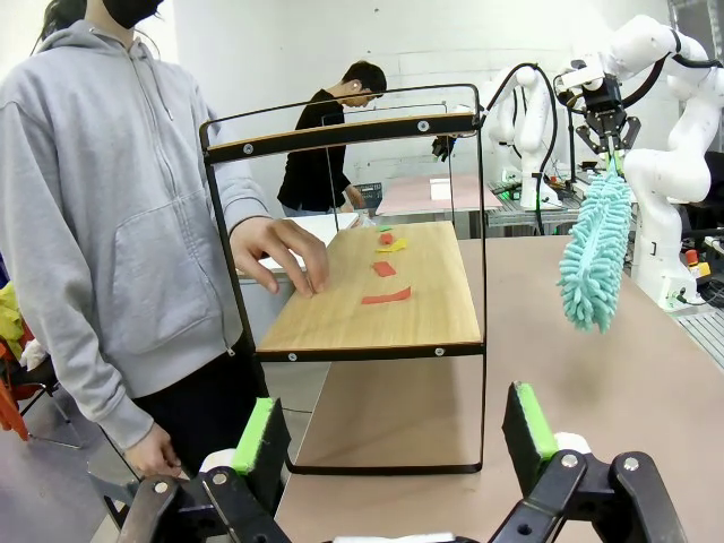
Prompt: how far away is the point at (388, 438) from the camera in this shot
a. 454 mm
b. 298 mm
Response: a

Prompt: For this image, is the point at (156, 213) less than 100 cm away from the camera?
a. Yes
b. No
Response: a

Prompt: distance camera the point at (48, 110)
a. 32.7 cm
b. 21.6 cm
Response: a

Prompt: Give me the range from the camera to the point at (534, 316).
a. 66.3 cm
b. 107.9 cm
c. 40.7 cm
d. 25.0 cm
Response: a

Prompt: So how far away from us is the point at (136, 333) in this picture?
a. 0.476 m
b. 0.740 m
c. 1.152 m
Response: a

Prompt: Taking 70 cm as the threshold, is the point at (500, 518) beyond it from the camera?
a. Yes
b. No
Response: b

